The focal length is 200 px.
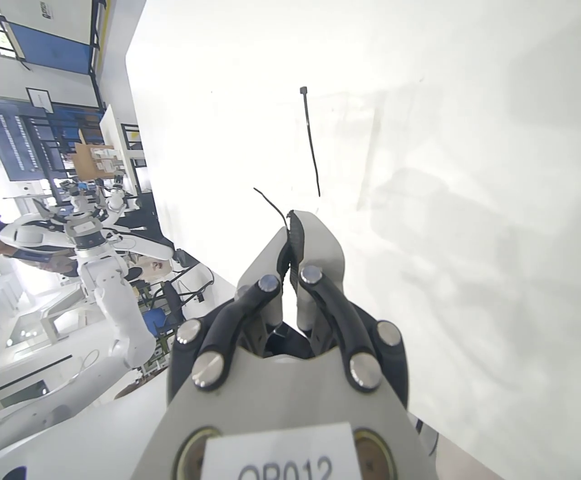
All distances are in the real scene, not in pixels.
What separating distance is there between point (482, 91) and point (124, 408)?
0.754 metres

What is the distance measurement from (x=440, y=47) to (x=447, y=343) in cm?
21.2

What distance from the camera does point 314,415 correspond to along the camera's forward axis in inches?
1.93

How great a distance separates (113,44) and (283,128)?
4.299 metres

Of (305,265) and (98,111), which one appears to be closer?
(305,265)

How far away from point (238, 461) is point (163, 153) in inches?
27.11

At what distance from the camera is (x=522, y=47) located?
0.106 m

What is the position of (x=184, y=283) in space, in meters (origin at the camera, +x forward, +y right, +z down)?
(3.108, -1.844, 0.903)

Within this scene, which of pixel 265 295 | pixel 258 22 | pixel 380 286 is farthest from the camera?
pixel 258 22

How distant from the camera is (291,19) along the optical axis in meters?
0.200

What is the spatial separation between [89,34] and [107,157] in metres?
3.197

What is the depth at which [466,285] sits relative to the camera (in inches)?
5.69

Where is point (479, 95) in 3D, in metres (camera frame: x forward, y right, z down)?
(0.121, 0.105, -0.077)

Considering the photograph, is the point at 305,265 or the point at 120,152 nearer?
the point at 305,265

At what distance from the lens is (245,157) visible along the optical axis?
312 millimetres

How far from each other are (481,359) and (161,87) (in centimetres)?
68.7

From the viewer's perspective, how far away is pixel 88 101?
3658 millimetres

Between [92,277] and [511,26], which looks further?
[92,277]

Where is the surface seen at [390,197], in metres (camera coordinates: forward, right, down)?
(0.170, 0.073, -0.023)

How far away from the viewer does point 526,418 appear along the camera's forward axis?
0.136 m

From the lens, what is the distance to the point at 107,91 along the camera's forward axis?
11.364 feet

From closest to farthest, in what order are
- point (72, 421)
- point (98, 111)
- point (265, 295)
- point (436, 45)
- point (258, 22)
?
point (265, 295), point (436, 45), point (258, 22), point (72, 421), point (98, 111)

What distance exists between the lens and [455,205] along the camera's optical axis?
139 mm
